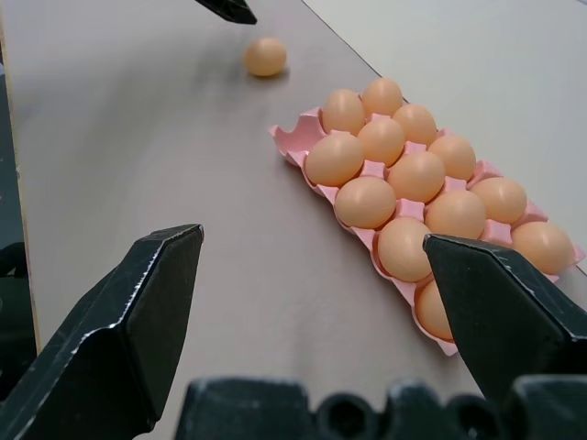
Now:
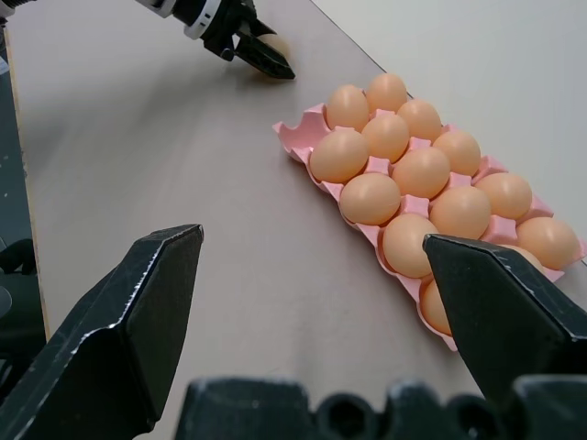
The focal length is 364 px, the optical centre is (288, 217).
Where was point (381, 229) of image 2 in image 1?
[376, 233]
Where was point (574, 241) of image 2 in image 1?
[569, 246]
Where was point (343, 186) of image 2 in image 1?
[338, 190]
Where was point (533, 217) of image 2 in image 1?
[528, 222]
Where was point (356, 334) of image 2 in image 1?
[351, 338]
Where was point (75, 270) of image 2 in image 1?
[67, 273]
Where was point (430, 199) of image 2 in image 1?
[425, 203]
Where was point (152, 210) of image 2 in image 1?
[146, 212]
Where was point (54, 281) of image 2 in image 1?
[45, 284]
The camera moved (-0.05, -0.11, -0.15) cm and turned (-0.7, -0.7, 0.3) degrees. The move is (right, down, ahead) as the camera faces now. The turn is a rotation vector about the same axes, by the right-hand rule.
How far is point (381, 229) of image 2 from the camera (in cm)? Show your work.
In image 1: (376, 233)
Lens distortion: small
Without the rotation = (376, 233) rotated by (0.7, 0.7, -0.3) degrees = (381, 228)
Parallax in y = 228 − 229 = -1 px, too small to triangulate
Estimated depth ≈ 25.8 cm
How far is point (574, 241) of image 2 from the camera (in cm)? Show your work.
In image 1: (569, 246)
Lens distortion: small
Without the rotation = (569, 246) rotated by (0.7, 0.7, -0.3) degrees = (576, 240)
Parallax in x = 576 − 574 = 2 px, too small to triangulate
Estimated depth ≈ 24.2 cm
